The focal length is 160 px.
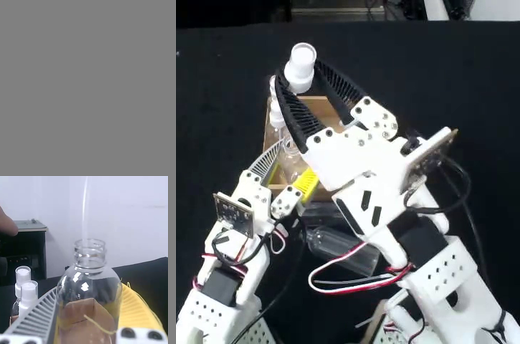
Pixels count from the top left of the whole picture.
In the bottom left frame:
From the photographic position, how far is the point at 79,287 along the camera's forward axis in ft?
0.330

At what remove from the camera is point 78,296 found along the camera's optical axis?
0.324 ft

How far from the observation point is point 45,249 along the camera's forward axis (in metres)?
1.743

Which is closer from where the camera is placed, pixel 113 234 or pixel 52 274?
pixel 113 234

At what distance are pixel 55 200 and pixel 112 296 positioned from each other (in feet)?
5.639

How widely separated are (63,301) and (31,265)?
1.660 m

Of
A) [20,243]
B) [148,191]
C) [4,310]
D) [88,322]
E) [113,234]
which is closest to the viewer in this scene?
[88,322]

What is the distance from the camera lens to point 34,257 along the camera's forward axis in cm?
166.7

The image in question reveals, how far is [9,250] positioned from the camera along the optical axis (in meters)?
1.512

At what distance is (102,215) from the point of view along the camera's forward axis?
1.206 meters

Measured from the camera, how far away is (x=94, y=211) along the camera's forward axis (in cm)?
127.9

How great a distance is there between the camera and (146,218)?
893 mm

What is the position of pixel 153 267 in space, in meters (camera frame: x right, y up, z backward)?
(0.280, -0.030, -0.633)

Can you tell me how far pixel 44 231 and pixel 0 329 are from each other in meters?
1.410

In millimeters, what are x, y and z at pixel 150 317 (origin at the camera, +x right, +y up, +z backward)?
(35, -30, -84)

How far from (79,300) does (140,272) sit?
0.529m
